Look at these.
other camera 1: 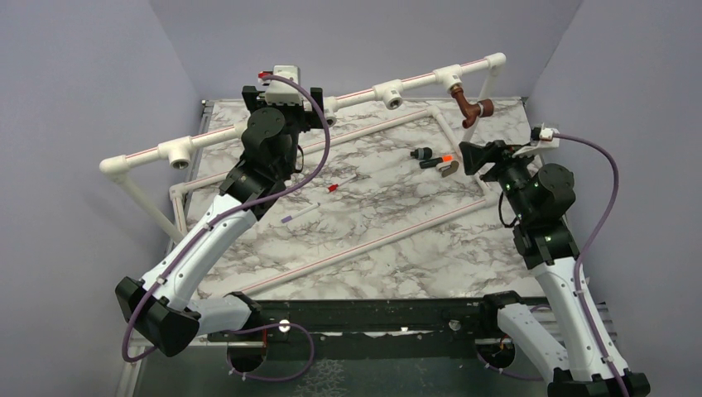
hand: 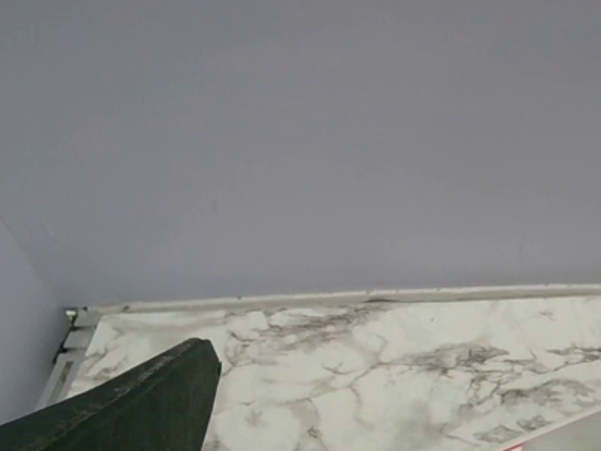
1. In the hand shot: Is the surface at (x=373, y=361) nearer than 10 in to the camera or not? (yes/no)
No.
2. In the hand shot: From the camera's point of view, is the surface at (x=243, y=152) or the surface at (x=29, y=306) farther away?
The surface at (x=29, y=306).
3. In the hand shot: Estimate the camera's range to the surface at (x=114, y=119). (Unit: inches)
~23.9 in.
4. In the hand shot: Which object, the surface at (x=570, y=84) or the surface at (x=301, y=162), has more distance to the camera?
The surface at (x=301, y=162).
